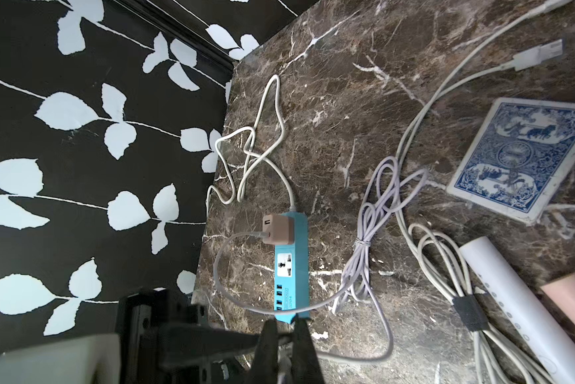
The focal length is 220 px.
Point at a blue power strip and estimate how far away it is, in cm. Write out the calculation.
Location: (291, 255)
Edge pixels: (275, 260), (308, 260)
Size in pixels = 308 - 275 = 33 px
Actual size ≈ 5.5 cm
Depth = focal length * actual size / size in pixels = 220 * 5.5 / 33 = 36.7 cm
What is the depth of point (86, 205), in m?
0.542
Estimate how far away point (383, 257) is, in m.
0.276
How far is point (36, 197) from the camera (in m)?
0.486
